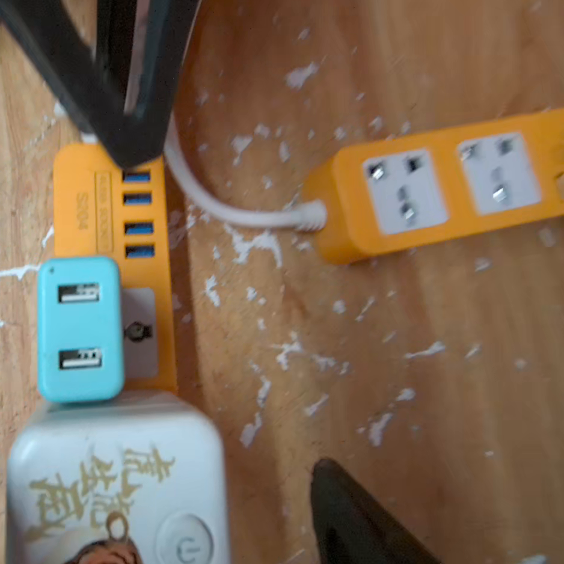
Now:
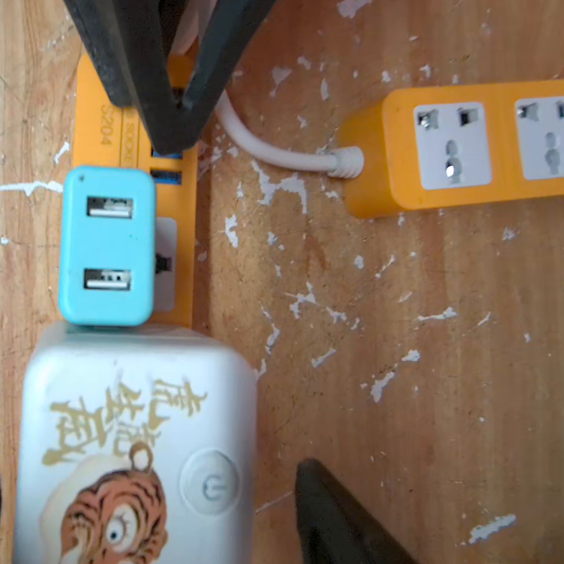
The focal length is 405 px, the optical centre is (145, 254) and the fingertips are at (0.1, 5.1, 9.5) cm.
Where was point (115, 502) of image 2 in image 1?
out of view
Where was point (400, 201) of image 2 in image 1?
[362, 248]
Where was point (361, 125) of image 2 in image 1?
[321, 180]
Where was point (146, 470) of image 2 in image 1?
[123, 539]
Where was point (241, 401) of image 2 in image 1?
[209, 462]
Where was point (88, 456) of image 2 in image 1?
[67, 529]
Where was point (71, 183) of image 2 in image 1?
[43, 275]
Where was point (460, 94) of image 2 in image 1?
[404, 144]
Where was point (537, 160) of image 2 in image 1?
[488, 195]
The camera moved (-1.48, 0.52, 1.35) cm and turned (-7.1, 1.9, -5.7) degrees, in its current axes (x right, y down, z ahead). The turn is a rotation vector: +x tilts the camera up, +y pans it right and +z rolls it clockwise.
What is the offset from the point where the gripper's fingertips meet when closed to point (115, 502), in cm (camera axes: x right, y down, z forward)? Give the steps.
In image 1: out of view, so can't triangulate
Depth ≈ 8.6 cm
Right of the camera ≈ -0.6 cm
Down from the camera ≈ 4.9 cm
Offset = (right, down, depth) - fingertips = (-0.6, 4.9, 8.6) - (0.1, 5.1, 9.5) = (-0.7, -0.2, -0.9) cm
Between the fingers? yes
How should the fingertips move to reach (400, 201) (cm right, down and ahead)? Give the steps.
In image 1: (362, 248)
Lens distortion: small
With the camera's turn undone = (362, 248) rotated by (7.1, -1.9, 5.7) degrees = (348, 219)
Parallax in x = 348 - 400 = -52 px
Pixels from centre = 348 - 145 = 203 px
Depth = (focal length · move right - pixels from centre · move ahead) / parallax = (405 · (-1.48) - 203 · 1.35) / (-52) = (-599.4 - 274.05) / (-52) = -873.45 / (-52) = 16.8 cm
Right of the camera = (x - centre x) · depth / focal length = (400 - 145) · 16.8 / 405 = 10.6 cm
Down from the camera = (y - centre y) · depth / focal length = (201 - 254) · 16.8 / 405 = -2.2 cm
Offset = (right, down, depth) - fingertips = (10.6, -2.2, 16.8) - (0.1, 5.1, 9.5) = (10.5, -7.3, 7.3) cm
Between the fingers? no
